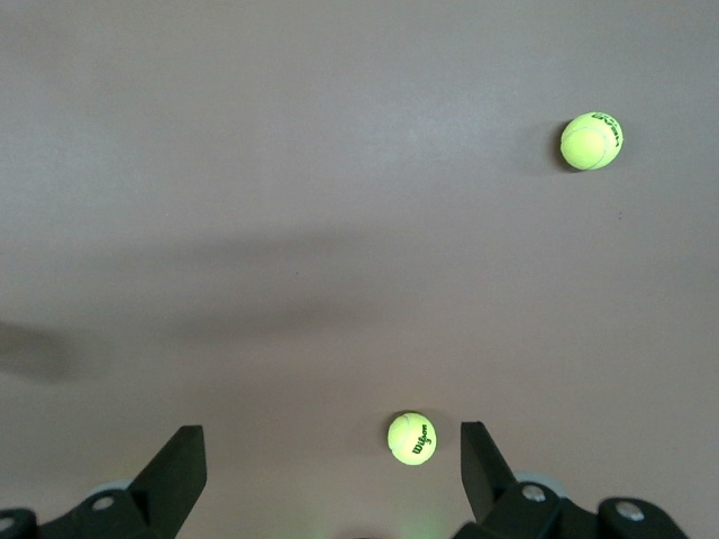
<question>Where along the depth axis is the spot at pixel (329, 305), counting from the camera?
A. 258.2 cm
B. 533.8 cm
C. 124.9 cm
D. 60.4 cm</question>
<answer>D.</answer>
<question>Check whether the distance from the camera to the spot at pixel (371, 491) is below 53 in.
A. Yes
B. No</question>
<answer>A.</answer>
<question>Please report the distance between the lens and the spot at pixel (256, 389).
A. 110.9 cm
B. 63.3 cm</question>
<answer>B.</answer>
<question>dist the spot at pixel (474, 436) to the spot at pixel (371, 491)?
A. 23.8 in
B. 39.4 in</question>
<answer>A.</answer>
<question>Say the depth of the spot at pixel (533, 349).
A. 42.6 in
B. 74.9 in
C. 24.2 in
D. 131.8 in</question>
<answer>C.</answer>
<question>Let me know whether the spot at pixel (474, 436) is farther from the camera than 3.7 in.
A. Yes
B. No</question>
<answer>A.</answer>
